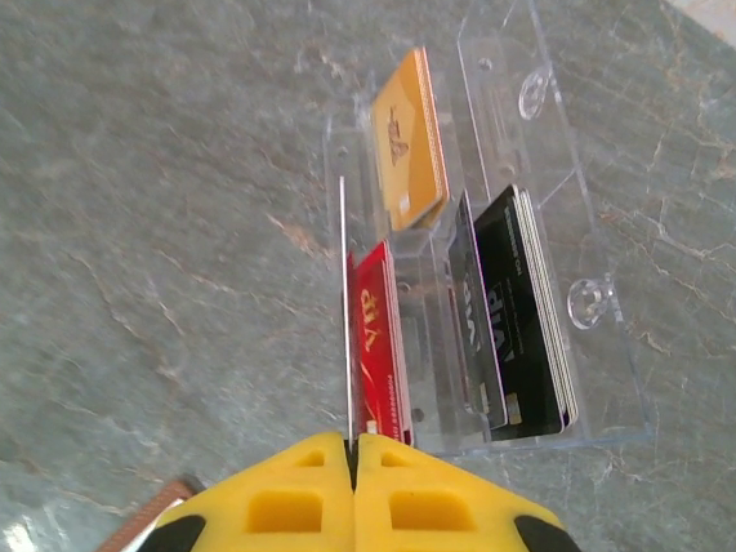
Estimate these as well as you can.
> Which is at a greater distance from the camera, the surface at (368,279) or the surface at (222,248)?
Ranking the surface at (368,279) and the surface at (222,248) by depth, the farther comes out as the surface at (222,248).
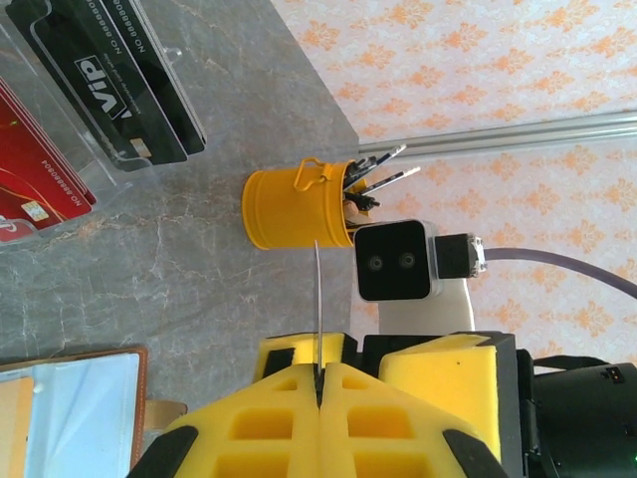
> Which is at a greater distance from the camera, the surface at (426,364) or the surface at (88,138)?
Ranking the surface at (426,364) and the surface at (88,138) by depth, the farther comes out as the surface at (88,138).
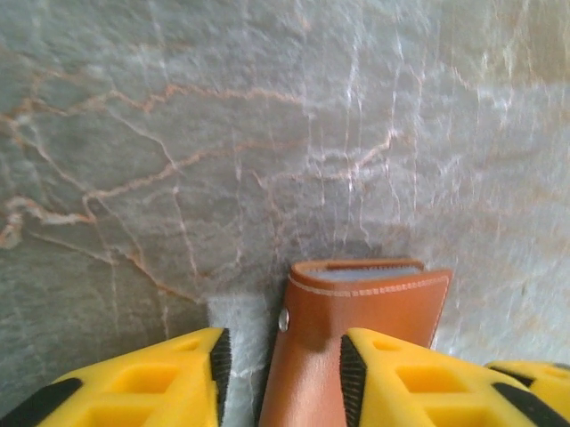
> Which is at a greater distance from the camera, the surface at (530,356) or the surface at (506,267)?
Ranking the surface at (530,356) and the surface at (506,267) by depth, the farther comes out as the surface at (530,356).
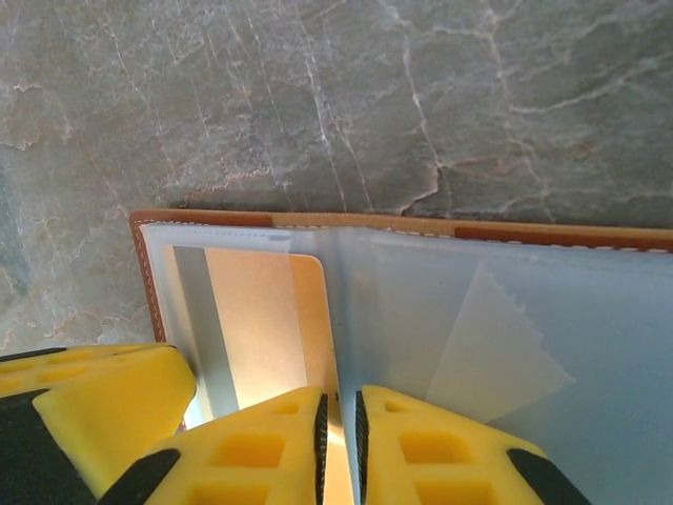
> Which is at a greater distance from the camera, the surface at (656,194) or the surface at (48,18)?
Ranking the surface at (656,194) and the surface at (48,18) by depth, the farther comes out as the surface at (48,18).
